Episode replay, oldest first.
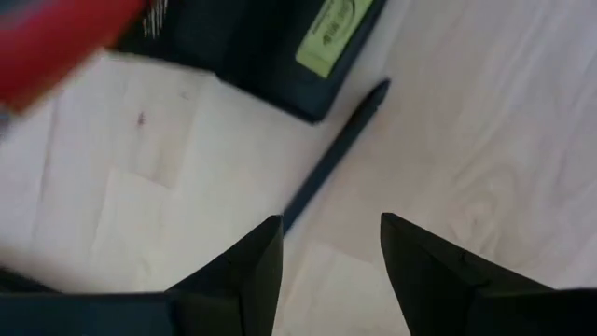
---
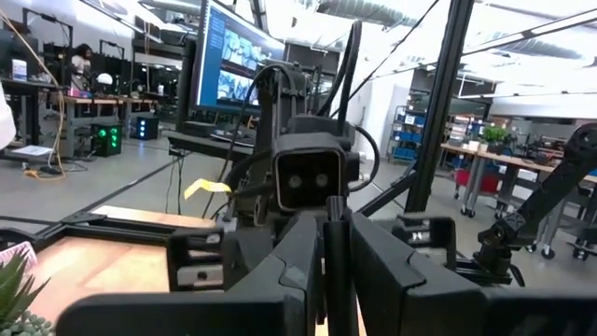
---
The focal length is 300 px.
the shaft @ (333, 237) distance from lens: 97 mm
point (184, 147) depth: 1294 mm
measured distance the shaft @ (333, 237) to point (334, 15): 5187 mm
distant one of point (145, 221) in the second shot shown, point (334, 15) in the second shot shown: point (334, 15) in the second shot shown
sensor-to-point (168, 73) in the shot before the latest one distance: 177 mm
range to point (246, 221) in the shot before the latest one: 190 mm
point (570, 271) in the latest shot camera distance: 3000 mm
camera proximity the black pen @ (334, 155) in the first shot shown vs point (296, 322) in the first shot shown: the black pen @ (334, 155) in the first shot shown
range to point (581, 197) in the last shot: 3272 mm
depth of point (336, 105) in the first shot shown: 168 mm
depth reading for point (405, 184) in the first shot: 171 mm
